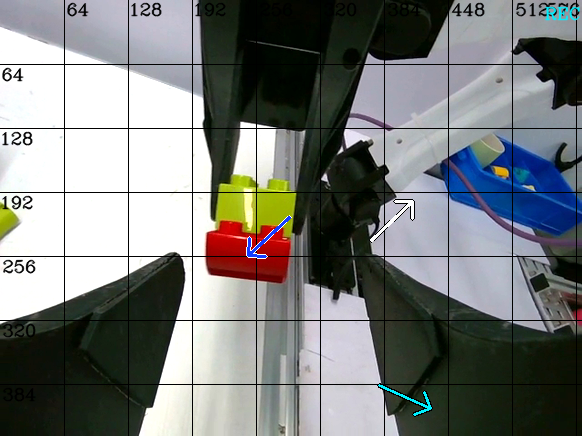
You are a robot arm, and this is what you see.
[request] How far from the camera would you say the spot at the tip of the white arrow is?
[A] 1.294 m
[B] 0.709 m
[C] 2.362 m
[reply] [B]
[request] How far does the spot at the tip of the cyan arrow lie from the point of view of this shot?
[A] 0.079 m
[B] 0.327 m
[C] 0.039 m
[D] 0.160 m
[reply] [A]
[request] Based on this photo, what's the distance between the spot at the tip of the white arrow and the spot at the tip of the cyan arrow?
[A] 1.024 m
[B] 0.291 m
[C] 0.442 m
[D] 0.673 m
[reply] [D]
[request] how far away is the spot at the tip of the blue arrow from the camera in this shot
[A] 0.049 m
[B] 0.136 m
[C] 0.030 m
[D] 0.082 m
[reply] [B]
